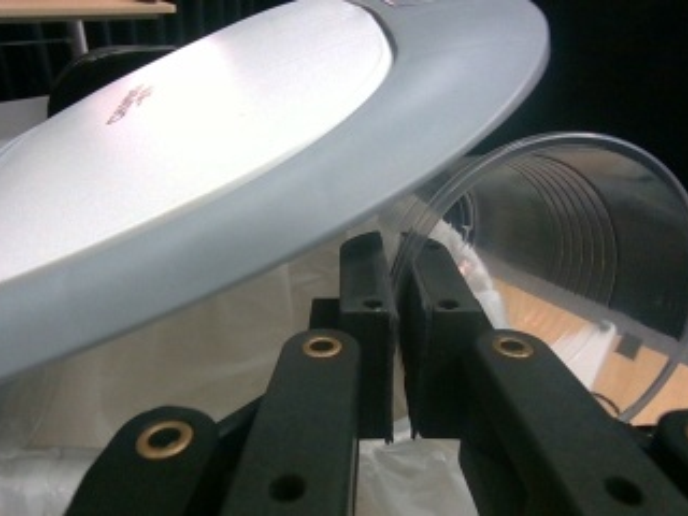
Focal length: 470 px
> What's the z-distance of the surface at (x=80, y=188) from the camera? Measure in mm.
103 mm
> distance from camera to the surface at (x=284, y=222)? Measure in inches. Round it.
3 in
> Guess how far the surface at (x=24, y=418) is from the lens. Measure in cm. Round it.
12 cm
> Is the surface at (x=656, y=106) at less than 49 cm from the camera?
Nope
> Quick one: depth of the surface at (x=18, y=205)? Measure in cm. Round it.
11 cm
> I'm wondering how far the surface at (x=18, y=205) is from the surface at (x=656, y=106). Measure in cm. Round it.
128 cm
